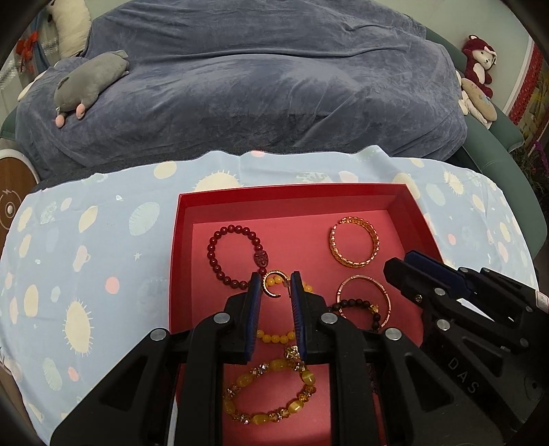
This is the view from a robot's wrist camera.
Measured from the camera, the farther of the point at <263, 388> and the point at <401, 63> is the point at <401, 63>.
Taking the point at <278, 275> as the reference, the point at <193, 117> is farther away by 383 mm.
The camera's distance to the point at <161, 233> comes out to 205 mm.
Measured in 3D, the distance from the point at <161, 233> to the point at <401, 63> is 1242 mm.
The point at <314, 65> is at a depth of 674 mm.
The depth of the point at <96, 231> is 194 mm.
